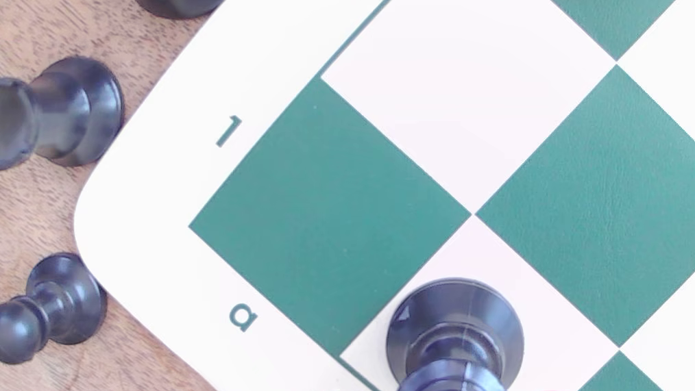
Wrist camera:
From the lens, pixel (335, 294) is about 15.2 cm away.
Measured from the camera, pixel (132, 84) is 15.2 cm away.
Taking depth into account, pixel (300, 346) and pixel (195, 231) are 2.9 cm apart.
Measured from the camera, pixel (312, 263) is 15.1 cm away.
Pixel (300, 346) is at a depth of 15.4 cm.
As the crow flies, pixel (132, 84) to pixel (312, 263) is 4.8 cm.
